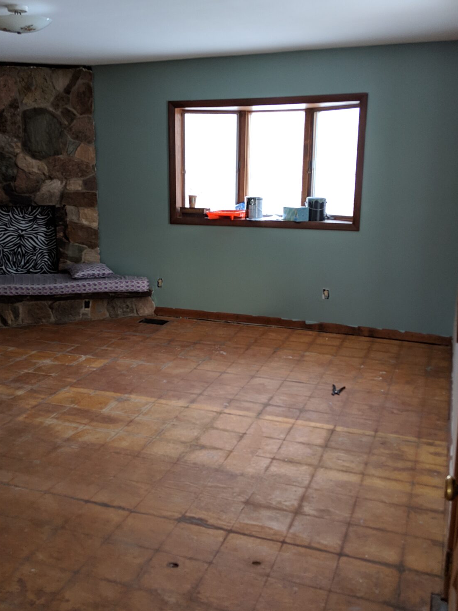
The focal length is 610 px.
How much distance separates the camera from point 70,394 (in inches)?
158

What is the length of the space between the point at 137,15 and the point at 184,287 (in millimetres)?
2684

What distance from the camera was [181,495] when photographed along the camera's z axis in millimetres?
2813

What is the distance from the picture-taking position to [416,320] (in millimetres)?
5175

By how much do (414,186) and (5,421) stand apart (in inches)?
140

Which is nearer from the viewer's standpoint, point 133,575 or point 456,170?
point 133,575

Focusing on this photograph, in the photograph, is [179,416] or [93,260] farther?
[93,260]

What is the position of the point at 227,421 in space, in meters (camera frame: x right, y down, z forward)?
(-0.01, 0.69, 3.62)

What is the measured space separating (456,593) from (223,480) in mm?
1617

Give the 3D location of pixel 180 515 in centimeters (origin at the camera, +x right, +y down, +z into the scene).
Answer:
(-21, 92, 266)

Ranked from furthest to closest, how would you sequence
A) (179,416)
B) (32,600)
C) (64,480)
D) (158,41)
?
(158,41), (179,416), (64,480), (32,600)

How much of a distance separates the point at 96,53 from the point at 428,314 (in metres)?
3.57

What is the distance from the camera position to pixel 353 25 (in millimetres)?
4129

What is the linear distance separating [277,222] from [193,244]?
855mm

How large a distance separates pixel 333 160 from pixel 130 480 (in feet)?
11.7

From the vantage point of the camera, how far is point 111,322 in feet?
18.9

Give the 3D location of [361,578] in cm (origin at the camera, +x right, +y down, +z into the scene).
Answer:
(49, 101, 228)

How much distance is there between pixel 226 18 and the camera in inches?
153

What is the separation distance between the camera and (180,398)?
3969mm

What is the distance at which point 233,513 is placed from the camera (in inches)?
106

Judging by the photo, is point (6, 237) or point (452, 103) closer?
point (452, 103)

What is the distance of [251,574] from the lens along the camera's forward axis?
2301 millimetres

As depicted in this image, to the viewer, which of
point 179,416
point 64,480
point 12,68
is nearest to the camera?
point 64,480
